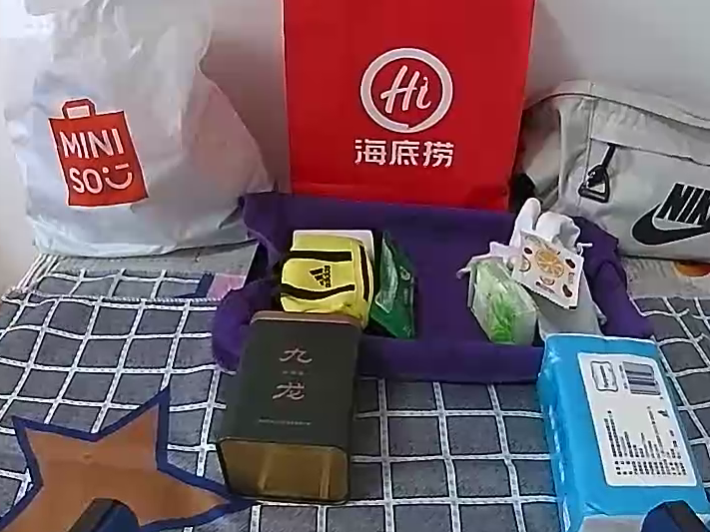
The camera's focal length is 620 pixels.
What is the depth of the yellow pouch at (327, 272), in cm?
50.9
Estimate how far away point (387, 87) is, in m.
0.539
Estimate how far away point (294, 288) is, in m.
0.473
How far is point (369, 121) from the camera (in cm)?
56.2
